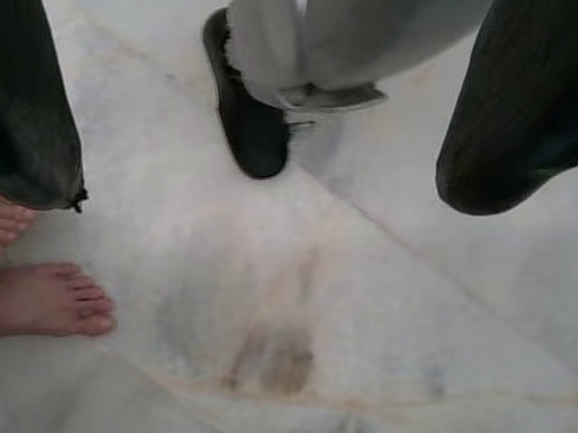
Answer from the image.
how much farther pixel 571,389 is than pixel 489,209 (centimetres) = 59.1
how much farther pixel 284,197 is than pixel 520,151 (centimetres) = 56.7
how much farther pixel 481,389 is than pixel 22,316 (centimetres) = 10.0
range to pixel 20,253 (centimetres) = 62.0
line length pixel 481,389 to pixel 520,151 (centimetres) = 67.4
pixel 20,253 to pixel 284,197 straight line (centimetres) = 32.3
